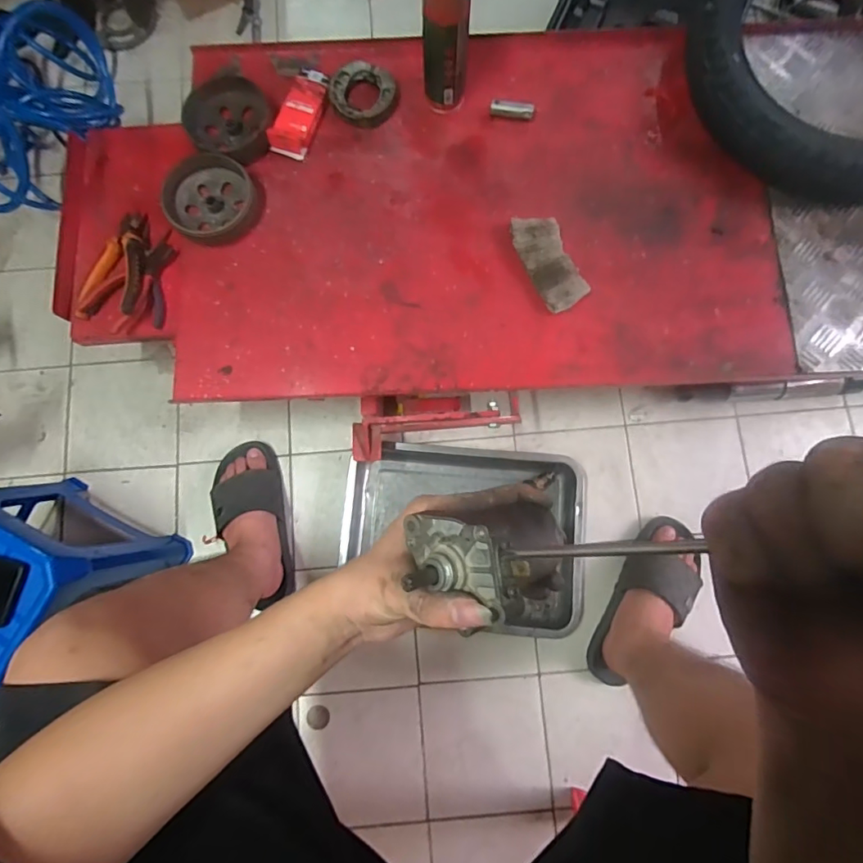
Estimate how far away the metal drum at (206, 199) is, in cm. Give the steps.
Opposite edges: (160, 199), (264, 199)
Real size across the line of sight ≈ 16.3 cm
Apparent size = 264 - 160 = 104 px
Focal length ≈ 500 px
Distance from the camera = focal length · real size / apparent size = 500 · 16.3 / 104 = 78.4 cm
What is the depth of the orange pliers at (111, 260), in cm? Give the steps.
Opposite edges: (139, 213), (86, 318)
Real size across the line of sight ≈ 17.8 cm
Apparent size = √((139 - 86)² + (318 - 213)²) = 118 px
Distance from the camera = focal length · real size / apparent size = 500 · 17.8 / 118 = 75.4 cm
